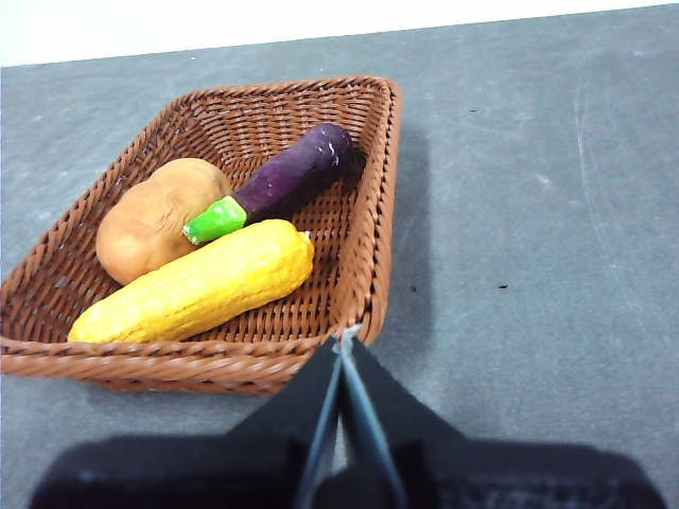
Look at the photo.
how far away is the spot at (77, 398) from the camera in this shot
A) 25.8 cm
B) 41.5 cm
-> A)
Report the depth value at the spot at (582, 28).
A) 38.6 cm
B) 90.9 cm
C) 59.3 cm
-> C)
What's the camera depth reading for the spot at (642, 203)?
A) 32.6 cm
B) 63.5 cm
-> A)
Could you figure out which of the spot at (647, 160) and the spot at (91, 280) is farther away?
A) the spot at (647, 160)
B) the spot at (91, 280)
-> A)
I'm trying to figure out if the spot at (602, 58) or the spot at (229, 51) is closer to the camera. Which?
A) the spot at (229, 51)
B) the spot at (602, 58)
-> B)
What is the true 3D distance from the spot at (642, 203) to the spot at (602, 58)?
A) 48.6 cm
B) 88.7 cm
C) 26.6 cm
D) 14.6 cm
-> C)
